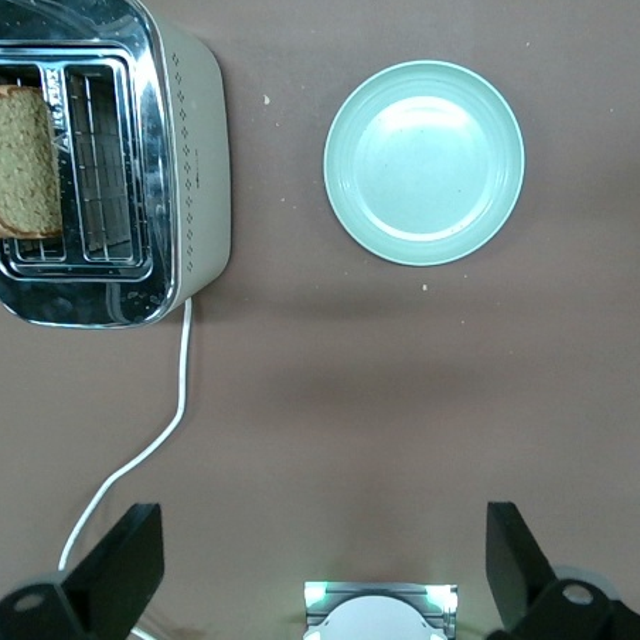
left or right for the toaster seen at (128,84)
Return JSON.
Answer: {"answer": "left"}
How far vertically does the toaster seen at (128,84) sit from the gripper's forward line, in the gripper's own frame, in millimetres? A rough figure will do. Return JSON. Use signs: + is down.
Answer: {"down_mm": -198}
How much does the wrist need to advance for the fingertips to be even with the toaster seen at (128,84), in millimetres? A rough figure will do. Return JSON.
Answer: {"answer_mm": 236}
